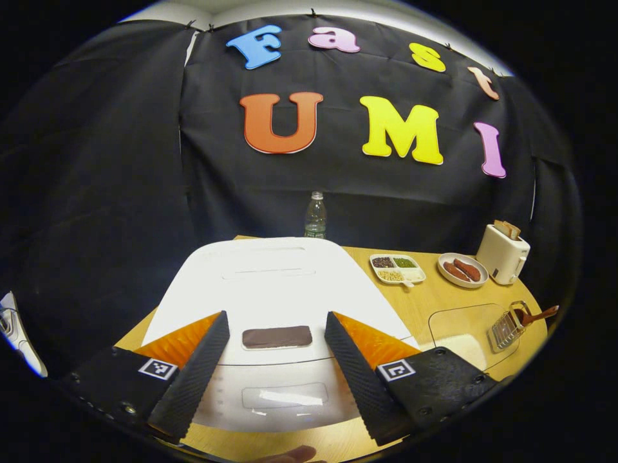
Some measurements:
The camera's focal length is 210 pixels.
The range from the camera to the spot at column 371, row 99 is 64.4 cm.
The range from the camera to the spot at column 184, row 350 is 7.8 cm.
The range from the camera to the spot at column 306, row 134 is 71.7 cm.
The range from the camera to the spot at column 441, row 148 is 66.4 cm.
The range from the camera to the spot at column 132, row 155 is 47.7 cm.
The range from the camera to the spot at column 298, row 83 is 62.7 cm.
